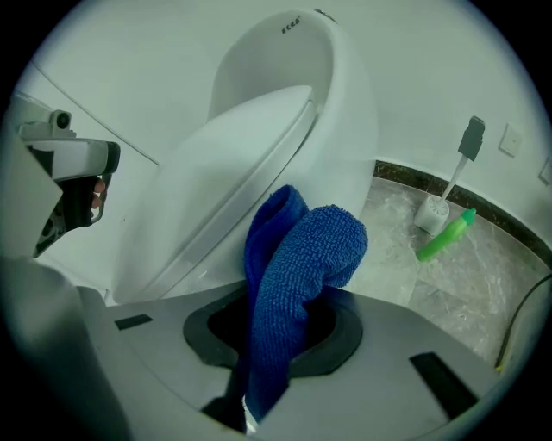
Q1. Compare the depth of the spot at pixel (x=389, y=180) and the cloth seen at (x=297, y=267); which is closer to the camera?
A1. The nearer one is the cloth seen at (x=297, y=267).

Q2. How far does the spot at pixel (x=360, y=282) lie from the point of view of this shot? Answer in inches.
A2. Roughly 14.4 in from the viewpoint.

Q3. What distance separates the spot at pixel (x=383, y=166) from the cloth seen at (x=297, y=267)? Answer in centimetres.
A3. approx 72.0 cm

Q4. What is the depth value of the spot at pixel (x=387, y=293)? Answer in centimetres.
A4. Close to 30.7 cm.

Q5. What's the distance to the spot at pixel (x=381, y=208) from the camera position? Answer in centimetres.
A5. 46.1 cm from the camera.

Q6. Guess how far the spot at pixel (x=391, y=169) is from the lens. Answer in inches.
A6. Somewhere near 18.8 in.

